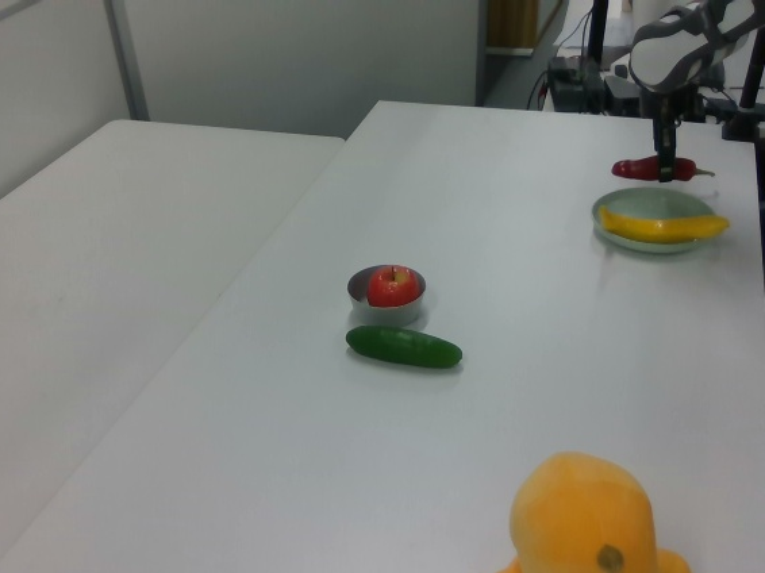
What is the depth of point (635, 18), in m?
1.278
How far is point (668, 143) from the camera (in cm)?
135.6
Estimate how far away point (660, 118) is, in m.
1.358
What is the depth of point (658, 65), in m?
1.172
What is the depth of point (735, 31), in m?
1.067
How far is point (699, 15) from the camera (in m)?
1.095
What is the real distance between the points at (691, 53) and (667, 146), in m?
0.248
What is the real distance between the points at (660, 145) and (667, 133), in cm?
2.7
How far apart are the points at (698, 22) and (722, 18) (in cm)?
3.6
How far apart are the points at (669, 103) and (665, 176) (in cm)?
14.2
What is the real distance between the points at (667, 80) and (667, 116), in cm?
18.4
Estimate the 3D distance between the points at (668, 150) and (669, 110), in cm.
6.5
